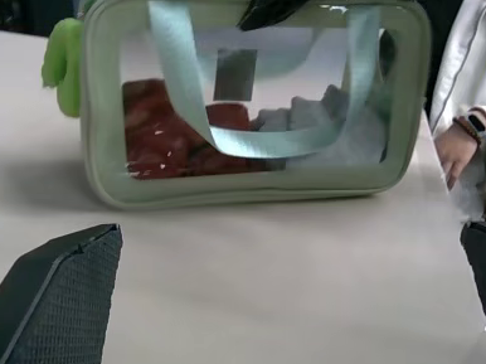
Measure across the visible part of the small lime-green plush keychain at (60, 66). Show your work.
True size ≈ 6.2 cm
Opposite edges: (59, 108), (62, 20)
Size in the image = √((62 - 59)² + (108 - 20)²) = 88 px
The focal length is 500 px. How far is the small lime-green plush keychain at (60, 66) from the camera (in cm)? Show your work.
Distance from the camera = focal length × true size / size in the image = 500 × 6.2 / 88 = 35.2 cm
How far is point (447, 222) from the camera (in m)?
0.38
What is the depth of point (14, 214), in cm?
34.5
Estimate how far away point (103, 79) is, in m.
0.32
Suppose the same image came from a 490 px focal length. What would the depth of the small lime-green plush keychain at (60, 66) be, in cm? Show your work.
Distance from the camera = focal length × true size / size in the image = 490 × 6.2 / 88 = 34.5 cm
